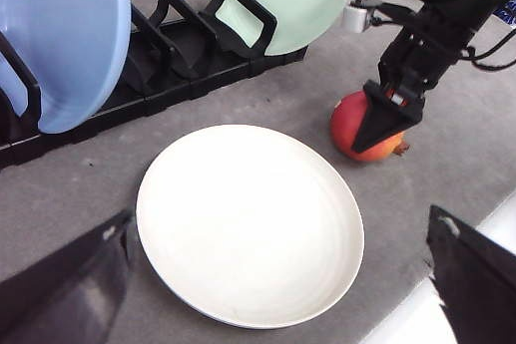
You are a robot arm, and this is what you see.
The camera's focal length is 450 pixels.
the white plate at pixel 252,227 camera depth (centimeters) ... 42
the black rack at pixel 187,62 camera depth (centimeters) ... 54
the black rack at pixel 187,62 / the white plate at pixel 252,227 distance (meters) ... 0.22
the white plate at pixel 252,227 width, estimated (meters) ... 0.20
